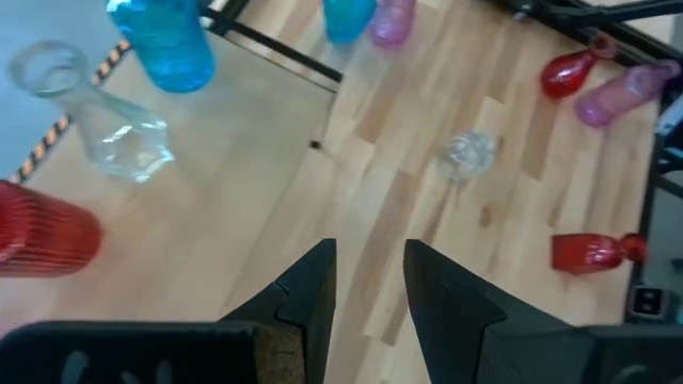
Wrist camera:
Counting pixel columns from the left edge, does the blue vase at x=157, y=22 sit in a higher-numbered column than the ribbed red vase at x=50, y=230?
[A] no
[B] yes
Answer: [B] yes
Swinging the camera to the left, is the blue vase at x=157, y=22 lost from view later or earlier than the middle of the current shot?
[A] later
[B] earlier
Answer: [A] later
